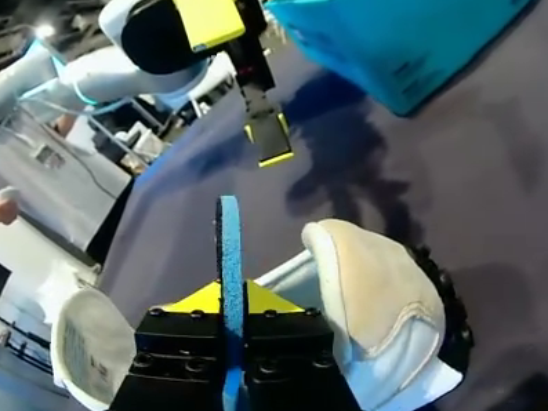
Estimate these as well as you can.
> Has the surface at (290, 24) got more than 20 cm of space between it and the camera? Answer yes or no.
yes
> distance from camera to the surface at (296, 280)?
13.7 cm
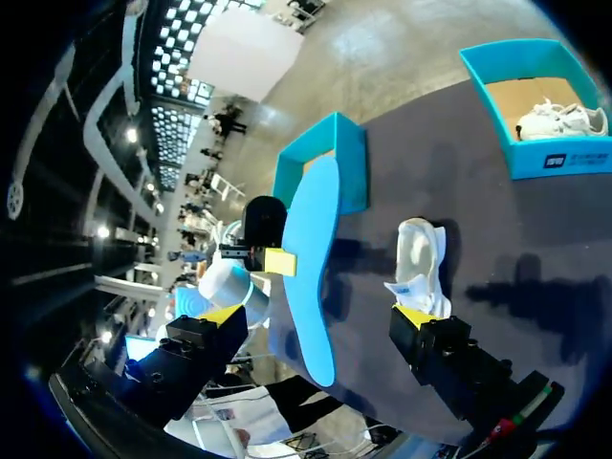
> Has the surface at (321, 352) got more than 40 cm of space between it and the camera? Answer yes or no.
no
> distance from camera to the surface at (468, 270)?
33.5 cm
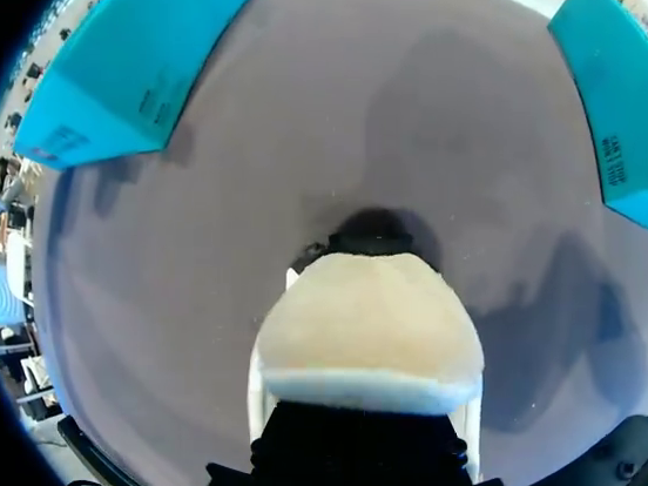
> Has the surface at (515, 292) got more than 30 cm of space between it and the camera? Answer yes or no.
no
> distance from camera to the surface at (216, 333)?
15.9 cm
